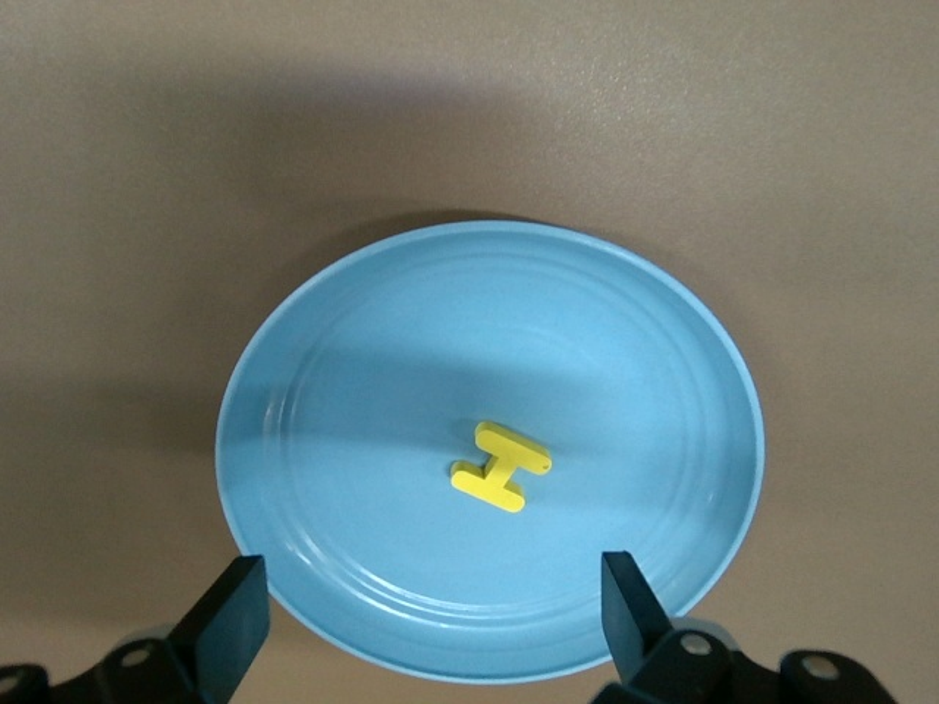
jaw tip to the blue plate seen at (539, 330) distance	9 centimeters
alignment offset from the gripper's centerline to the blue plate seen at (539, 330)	right 3 centimeters, up 6 centimeters
